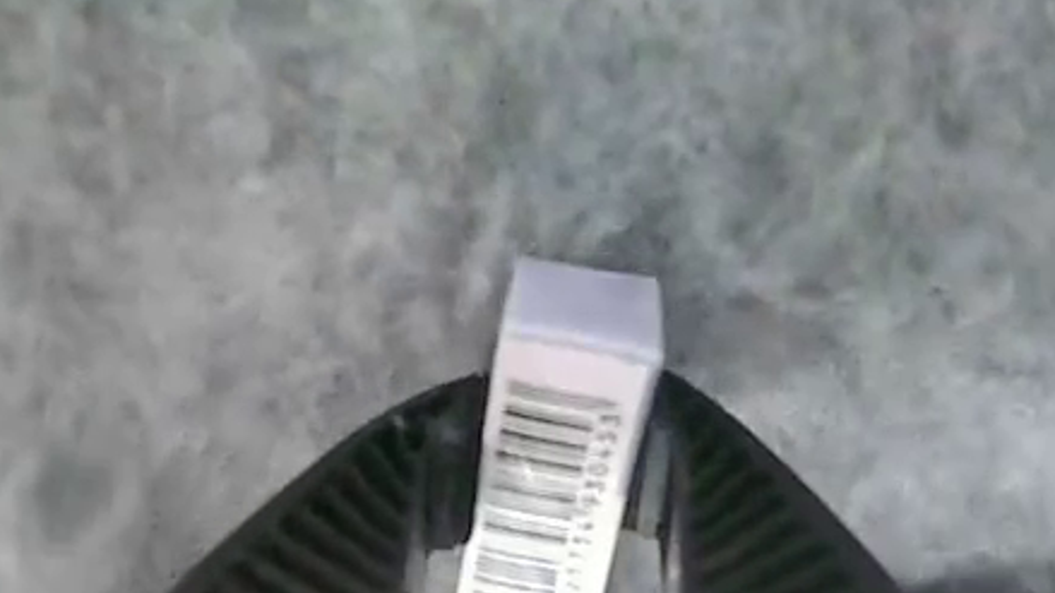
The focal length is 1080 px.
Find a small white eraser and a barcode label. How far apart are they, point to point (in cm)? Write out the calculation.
Small white eraser: at (580, 342), depth ≈ 10.9 cm
Barcode label: at (553, 438), depth ≈ 11.5 cm
Offset in the image plane ≈ 1.1 cm
Depth offset = 11.5 − 10.9 = 0.6 cm
Distance = √(offset in the image plane² + depth offset²) = √(1.1² + 0.6²) = 1.3 cm
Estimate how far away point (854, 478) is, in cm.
13.1
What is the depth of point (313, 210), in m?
0.12
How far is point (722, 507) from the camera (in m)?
0.11
